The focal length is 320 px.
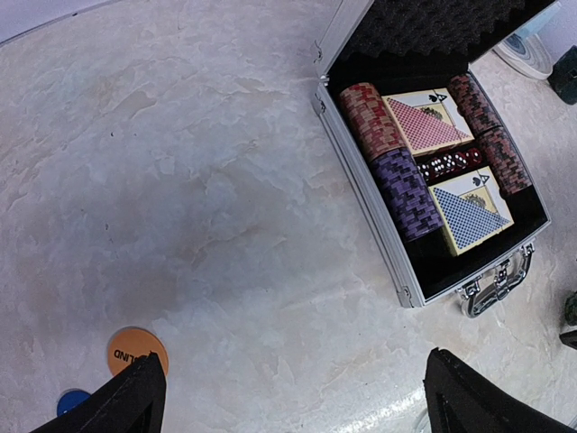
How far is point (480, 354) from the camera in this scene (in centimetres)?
24.3

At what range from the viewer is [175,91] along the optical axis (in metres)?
0.275

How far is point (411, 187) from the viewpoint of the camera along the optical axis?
23.1 centimetres

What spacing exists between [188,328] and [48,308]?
123 mm

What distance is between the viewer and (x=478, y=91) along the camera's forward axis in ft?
0.932

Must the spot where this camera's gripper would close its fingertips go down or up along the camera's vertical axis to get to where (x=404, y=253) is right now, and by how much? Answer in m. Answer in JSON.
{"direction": "up", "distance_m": 0.024}

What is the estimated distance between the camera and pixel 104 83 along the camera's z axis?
26.6 centimetres

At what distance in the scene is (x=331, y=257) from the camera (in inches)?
9.85

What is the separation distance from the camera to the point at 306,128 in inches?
11.15

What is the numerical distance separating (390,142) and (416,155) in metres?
0.044

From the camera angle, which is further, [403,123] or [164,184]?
[403,123]

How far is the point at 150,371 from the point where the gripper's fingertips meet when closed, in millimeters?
46

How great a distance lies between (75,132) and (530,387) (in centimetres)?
53.3

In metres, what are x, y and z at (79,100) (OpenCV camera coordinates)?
(-0.210, -0.117, 0.257)

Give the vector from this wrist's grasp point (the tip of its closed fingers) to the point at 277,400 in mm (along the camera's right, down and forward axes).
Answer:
(-11, 86, 116)

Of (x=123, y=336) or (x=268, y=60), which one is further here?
(x=268, y=60)

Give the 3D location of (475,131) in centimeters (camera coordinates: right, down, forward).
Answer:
(19.5, -9.0, 28.7)

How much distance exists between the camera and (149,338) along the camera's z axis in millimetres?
208

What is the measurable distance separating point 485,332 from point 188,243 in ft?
0.918

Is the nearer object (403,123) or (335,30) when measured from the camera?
(335,30)

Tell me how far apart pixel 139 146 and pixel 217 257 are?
0.121 m

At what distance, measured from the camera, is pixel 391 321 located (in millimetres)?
242

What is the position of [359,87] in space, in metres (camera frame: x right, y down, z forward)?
(0.060, -0.111, 0.254)

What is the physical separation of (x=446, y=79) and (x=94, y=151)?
36.0 centimetres

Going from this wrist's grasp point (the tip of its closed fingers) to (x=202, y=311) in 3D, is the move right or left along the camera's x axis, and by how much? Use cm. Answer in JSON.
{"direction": "left", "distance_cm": 6.6}
